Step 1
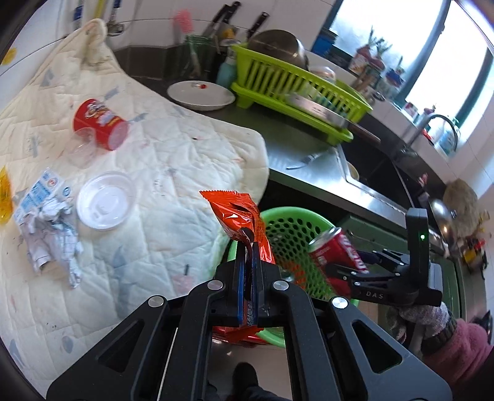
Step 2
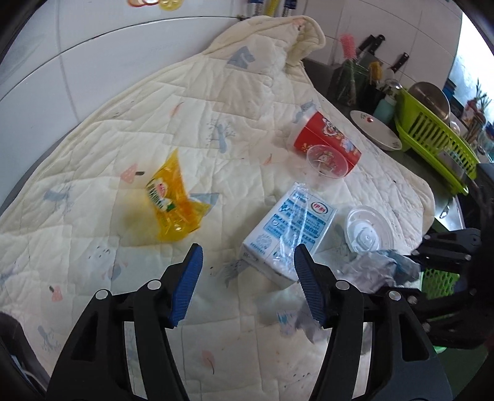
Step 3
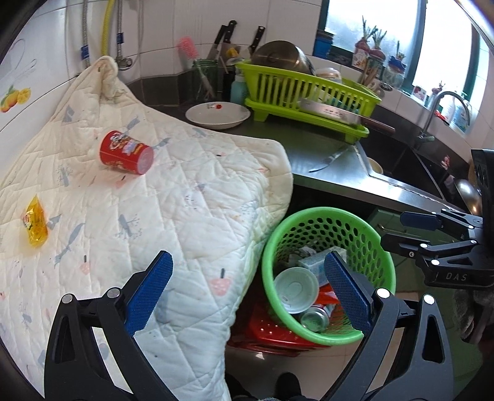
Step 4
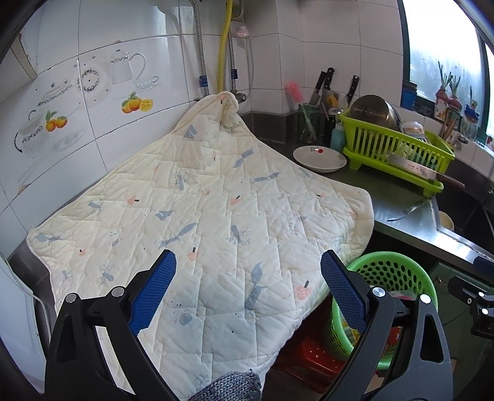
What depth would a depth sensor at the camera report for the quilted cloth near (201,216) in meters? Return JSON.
{"answer_m": 0.434}
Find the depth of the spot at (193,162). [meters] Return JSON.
{"answer_m": 0.518}
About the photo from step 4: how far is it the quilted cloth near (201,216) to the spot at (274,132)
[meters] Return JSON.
{"answer_m": 0.522}
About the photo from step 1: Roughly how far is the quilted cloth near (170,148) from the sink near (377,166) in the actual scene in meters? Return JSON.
{"answer_m": 0.951}
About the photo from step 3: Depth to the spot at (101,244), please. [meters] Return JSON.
{"answer_m": 0.224}
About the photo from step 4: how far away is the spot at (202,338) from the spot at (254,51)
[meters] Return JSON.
{"answer_m": 0.908}
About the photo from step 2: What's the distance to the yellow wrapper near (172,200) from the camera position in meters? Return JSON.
{"answer_m": 0.194}
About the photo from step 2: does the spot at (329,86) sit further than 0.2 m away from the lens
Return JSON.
{"answer": true}
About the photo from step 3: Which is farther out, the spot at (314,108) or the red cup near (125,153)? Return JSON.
{"answer": "spot at (314,108)"}
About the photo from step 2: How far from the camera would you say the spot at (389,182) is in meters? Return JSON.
{"answer_m": 0.322}
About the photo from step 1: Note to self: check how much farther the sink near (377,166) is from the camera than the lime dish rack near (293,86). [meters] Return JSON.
{"answer_m": 0.386}
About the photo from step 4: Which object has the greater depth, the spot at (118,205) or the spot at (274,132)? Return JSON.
{"answer": "spot at (274,132)"}
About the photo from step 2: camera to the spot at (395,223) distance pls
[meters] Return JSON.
{"answer_m": 0.260}
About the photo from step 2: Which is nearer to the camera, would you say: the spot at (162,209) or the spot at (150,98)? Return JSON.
{"answer": "spot at (162,209)"}
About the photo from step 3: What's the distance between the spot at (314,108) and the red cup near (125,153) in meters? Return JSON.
{"answer_m": 0.469}
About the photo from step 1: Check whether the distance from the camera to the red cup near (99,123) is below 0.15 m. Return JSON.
{"answer": false}
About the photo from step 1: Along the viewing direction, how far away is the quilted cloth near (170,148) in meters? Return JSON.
{"answer_m": 0.314}
